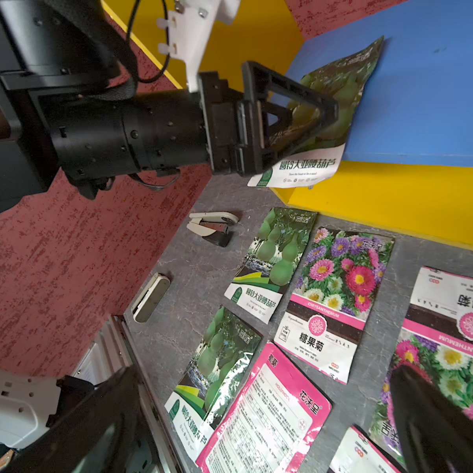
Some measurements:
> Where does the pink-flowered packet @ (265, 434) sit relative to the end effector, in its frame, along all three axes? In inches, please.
right by 0.2 inches, down by 10.0 inches, forward by 4.7 inches
